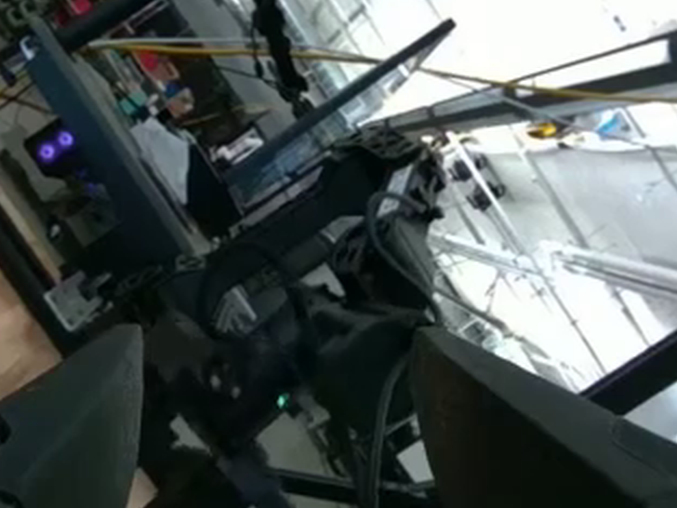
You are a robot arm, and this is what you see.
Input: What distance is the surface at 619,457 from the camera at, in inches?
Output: Around 2.8 inches.
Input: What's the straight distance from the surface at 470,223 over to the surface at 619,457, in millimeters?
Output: I'd say 4606 millimeters.
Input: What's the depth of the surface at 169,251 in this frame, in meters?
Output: 0.753 meters from the camera.
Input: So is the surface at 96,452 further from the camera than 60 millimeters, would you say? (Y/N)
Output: Y
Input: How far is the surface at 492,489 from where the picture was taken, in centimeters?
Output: Its depth is about 8.6 centimeters.
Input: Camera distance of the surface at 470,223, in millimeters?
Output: It's about 4607 millimeters away.
